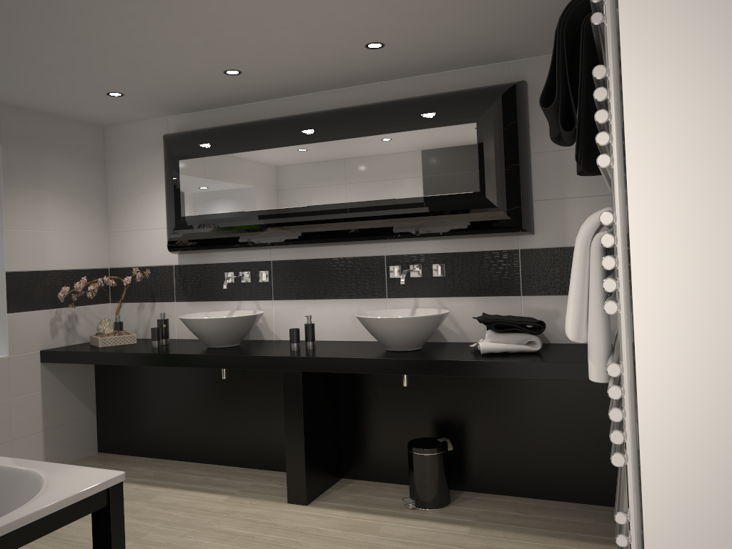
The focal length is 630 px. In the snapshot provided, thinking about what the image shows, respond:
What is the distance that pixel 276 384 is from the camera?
166 inches

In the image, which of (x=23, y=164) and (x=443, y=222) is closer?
(x=443, y=222)

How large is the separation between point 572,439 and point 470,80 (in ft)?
7.12

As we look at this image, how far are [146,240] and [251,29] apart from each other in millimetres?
2330

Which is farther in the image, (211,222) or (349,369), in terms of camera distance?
(211,222)

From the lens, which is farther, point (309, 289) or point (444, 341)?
point (309, 289)

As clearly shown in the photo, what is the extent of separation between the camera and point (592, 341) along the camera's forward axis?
1078 mm

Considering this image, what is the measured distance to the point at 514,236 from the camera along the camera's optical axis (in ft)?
12.4

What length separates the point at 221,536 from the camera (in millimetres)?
3235

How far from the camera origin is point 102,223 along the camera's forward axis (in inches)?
196

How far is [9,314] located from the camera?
4.22m

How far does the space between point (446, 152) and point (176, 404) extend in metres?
2.62

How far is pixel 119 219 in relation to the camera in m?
4.99

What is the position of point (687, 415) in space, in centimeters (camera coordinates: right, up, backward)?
(36, -18, -71)

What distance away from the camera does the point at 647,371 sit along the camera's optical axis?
2.38 ft

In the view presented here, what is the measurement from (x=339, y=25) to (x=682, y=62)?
260 cm

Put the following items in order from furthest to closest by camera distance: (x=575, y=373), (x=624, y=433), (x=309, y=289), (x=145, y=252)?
(x=145, y=252)
(x=309, y=289)
(x=575, y=373)
(x=624, y=433)

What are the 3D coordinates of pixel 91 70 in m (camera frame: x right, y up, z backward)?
(-1.57, 1.05, -3.62)

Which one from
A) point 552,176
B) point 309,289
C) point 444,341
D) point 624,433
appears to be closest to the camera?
point 624,433

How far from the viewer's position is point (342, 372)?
3494 mm

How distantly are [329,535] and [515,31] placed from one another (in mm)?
2743

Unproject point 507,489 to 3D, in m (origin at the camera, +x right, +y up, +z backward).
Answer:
(0.81, -1.34, -3.61)

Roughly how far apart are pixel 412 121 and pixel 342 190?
600 millimetres
